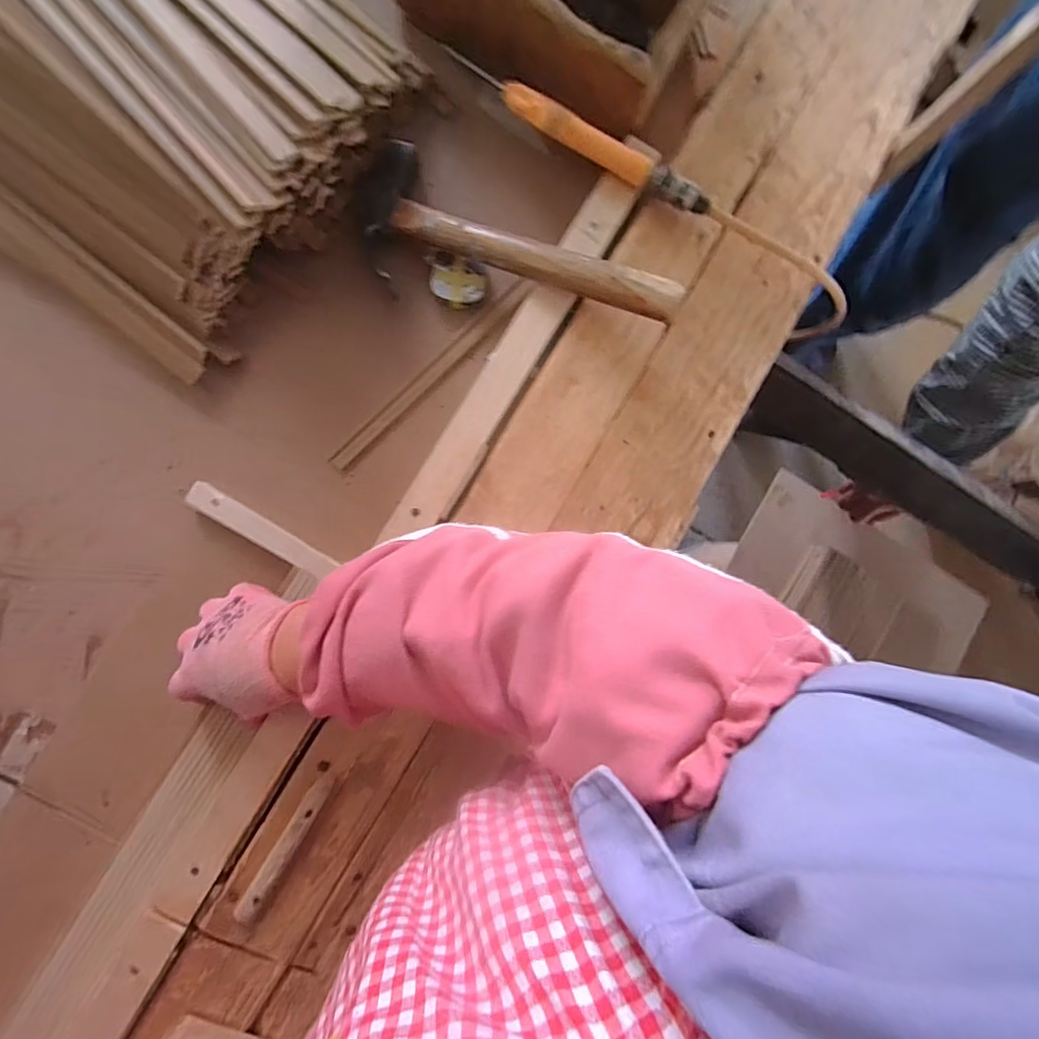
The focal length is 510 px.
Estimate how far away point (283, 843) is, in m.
0.372
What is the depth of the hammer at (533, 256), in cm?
41.2
